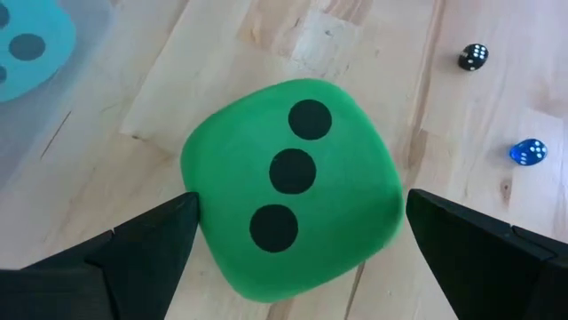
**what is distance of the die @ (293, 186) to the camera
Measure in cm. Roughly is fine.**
Somewhere near 11 cm.

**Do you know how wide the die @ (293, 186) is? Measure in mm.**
roughly 77 mm

